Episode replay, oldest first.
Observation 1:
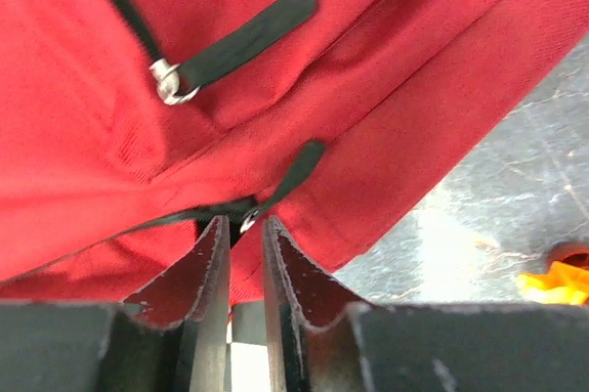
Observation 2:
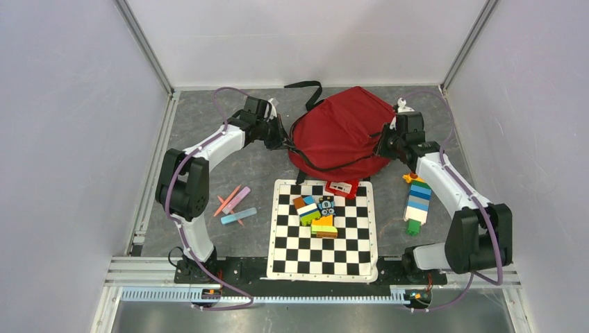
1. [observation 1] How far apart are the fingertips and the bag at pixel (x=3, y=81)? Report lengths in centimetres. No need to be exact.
Roughly 12 centimetres.
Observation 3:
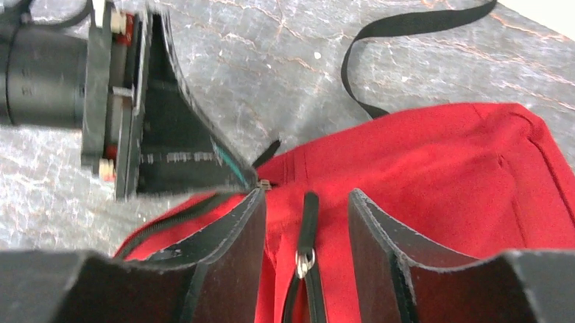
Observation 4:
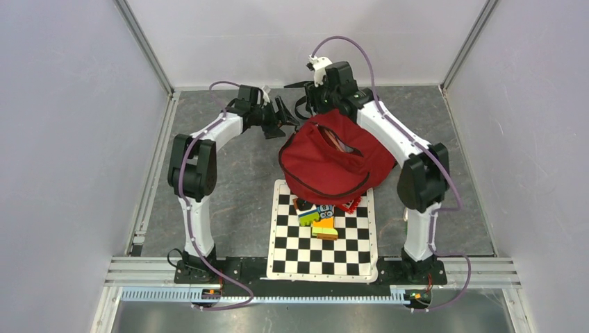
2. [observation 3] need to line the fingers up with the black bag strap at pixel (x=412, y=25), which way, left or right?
Pretty sure it's right.
